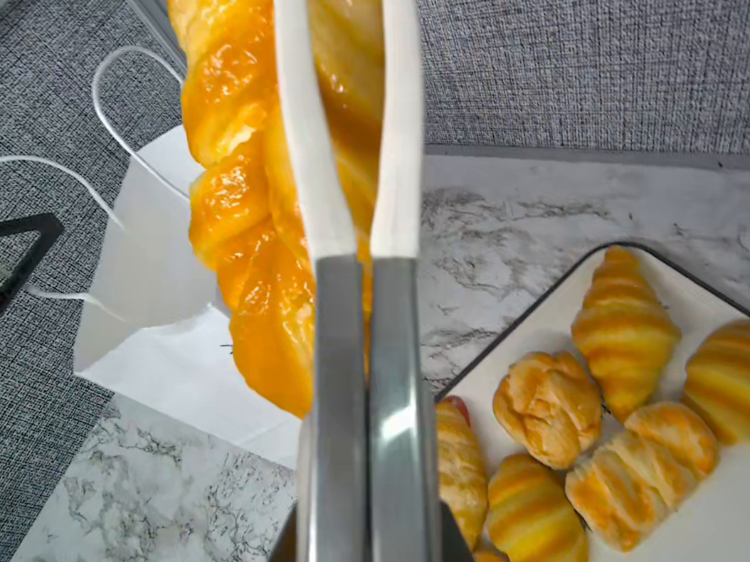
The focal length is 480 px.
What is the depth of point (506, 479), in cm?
38.9
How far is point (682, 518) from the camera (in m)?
0.360
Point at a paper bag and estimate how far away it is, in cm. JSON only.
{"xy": [153, 346], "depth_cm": 29.0}
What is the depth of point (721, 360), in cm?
36.2
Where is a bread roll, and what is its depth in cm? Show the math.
Position in the image: (533, 520)
Opposite edges: (496, 545), (571, 506)
Apparent size = √((571 - 496)² + (545 - 506)²) = 85 px
Real size ≈ 6.4 cm
Distance = focal length × real size / apparent size = 480 × 6.4 / 85 = 36.1 cm
